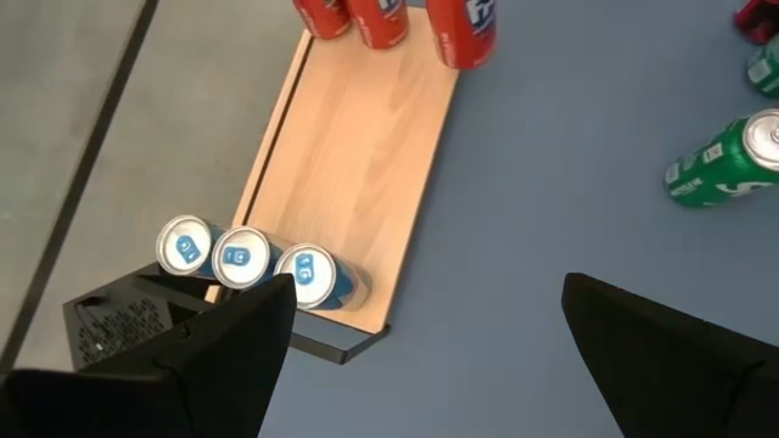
Going from the top of the image toward the bottom, which do you get to later: the red can at <464, 23> or the green can at <732, 168>?
1. the green can
2. the red can
1. the green can
Which way would a fan aimed from the green can at <732, 168> at the red can at <464, 23> push the air, left or right as seen by the camera?
1. right
2. left
2. left
With pixel x increasing to the right, is the green can at <732, 168>'s x-coordinate minus the image centre's x positive or negative?
1. negative
2. positive
2. positive
